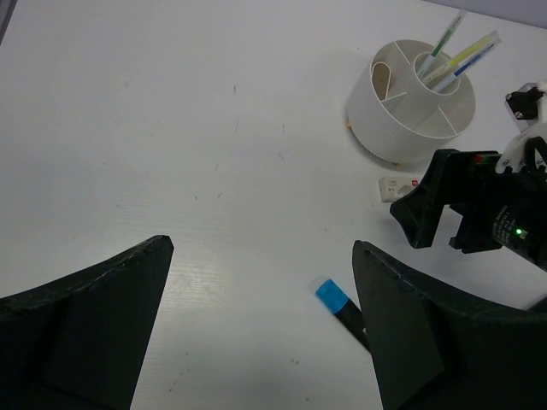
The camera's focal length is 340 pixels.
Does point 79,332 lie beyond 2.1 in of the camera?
yes
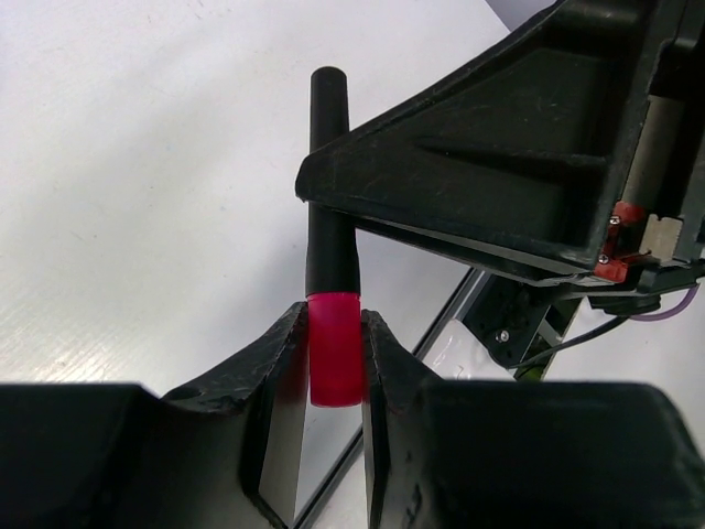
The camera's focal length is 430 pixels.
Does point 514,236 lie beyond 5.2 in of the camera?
no
